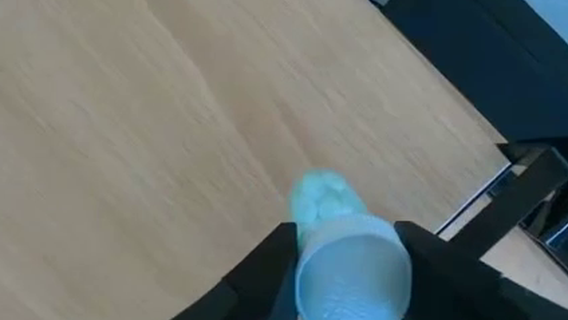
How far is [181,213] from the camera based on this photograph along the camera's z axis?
0.529ft

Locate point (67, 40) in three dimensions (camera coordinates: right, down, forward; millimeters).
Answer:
(-79, -44, 160)

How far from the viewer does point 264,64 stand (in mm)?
157

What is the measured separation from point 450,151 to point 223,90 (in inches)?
3.43

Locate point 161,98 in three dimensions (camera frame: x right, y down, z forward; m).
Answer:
(-0.045, -0.023, 0.159)

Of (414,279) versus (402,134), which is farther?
(402,134)

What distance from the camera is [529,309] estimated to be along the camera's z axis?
0.196 ft

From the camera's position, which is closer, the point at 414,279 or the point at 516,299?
the point at 516,299

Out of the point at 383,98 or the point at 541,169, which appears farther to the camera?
the point at 383,98

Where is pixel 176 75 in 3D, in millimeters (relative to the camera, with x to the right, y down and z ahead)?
(-39, -31, 159)

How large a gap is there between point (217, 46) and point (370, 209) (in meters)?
0.08

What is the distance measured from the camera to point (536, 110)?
25.81 inches

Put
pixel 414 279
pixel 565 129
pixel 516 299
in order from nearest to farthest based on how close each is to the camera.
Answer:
pixel 516 299, pixel 414 279, pixel 565 129

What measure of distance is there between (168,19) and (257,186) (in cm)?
6.9

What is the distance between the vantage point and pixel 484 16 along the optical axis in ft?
2.15

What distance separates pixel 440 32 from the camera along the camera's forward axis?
661 millimetres

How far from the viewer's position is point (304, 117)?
158 millimetres

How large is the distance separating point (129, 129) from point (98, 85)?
0.064ft

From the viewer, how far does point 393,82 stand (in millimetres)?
156

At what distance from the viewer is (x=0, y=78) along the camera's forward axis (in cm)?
16.1

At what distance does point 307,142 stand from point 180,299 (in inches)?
3.01

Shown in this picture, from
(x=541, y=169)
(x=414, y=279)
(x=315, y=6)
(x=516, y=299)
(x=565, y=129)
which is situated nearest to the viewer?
(x=516, y=299)

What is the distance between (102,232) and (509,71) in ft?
2.20
